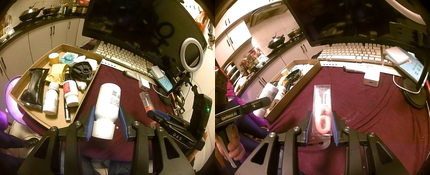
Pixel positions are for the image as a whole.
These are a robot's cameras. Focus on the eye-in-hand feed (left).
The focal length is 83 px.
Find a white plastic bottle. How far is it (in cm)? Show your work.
Pixel: (108, 99)
Endpoints: (95, 108), (118, 113)
Apparent span = √((118 - 95)² + (113 - 108)²) = 24 px
Actual span ≈ 3.1 cm
Distance from the camera = focal length · actual span / apparent span = 83 · 3.1 / 24 = 10.7 cm
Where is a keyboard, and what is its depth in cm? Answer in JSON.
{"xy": [123, 59], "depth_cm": 37.8}
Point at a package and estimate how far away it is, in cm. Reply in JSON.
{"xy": [146, 99], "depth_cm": 19.2}
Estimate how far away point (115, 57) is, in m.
0.364
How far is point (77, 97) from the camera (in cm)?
17.8
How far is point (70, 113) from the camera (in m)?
0.181
